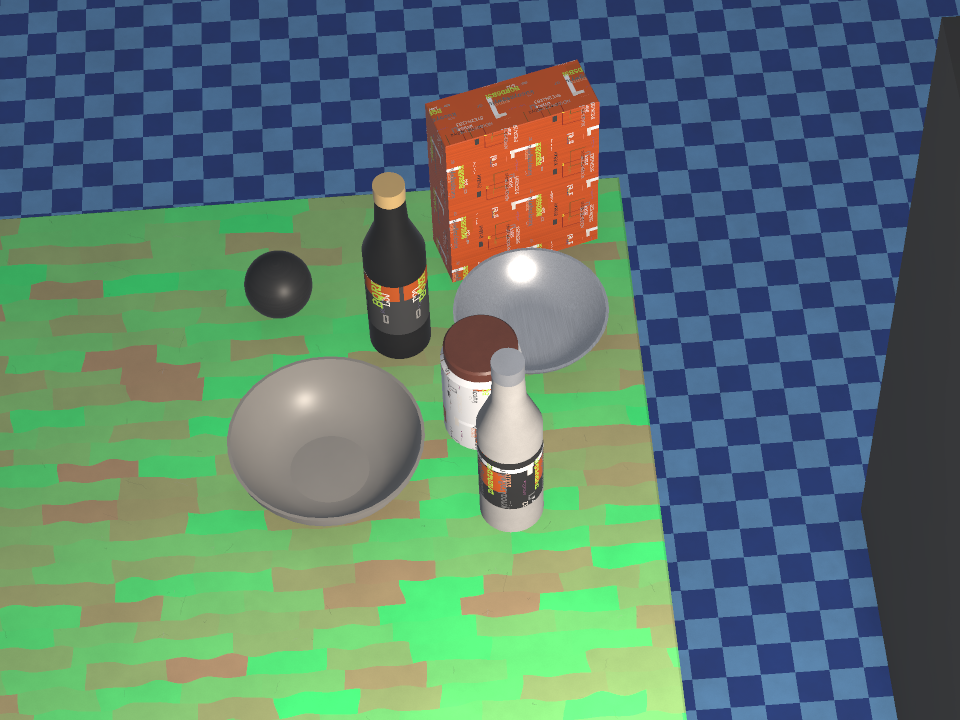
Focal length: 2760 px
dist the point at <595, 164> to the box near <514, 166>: 9 centimetres
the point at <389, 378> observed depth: 260 centimetres
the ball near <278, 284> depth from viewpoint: 266 centimetres
